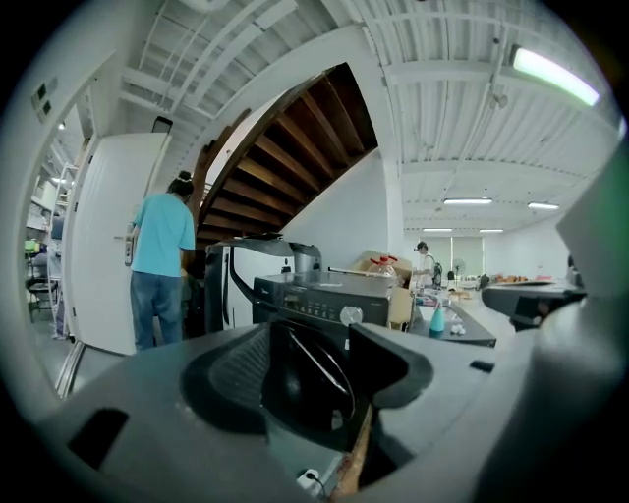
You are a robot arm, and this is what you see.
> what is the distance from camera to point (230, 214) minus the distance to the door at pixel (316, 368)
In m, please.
1.35 m.
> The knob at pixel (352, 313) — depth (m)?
0.40 m.
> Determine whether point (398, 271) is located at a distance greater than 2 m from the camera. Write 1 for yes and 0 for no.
0
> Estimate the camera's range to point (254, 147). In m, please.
1.13 m.
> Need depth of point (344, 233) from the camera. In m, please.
1.98 m.
